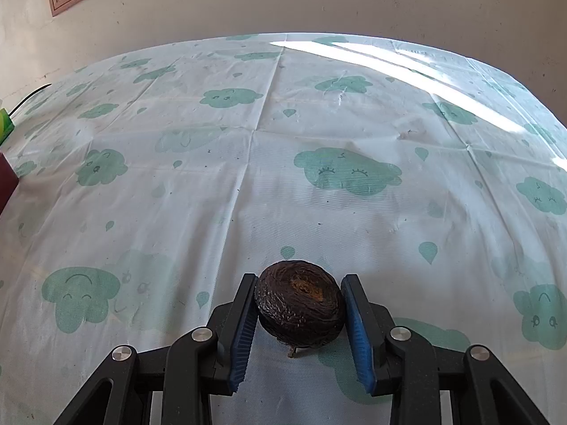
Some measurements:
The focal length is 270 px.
### How far is the bench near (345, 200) from where the picture was taken in centimeters? Answer in JSON.
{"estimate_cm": 16.2}

### how wide the dark wrinkled fruit is in centimeters? Answer in JSON.
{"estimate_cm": 3.3}

### Looking at this photo, what's the depth of the dark wrinkled fruit in centimeters? Answer in JSON.
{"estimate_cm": 9.5}

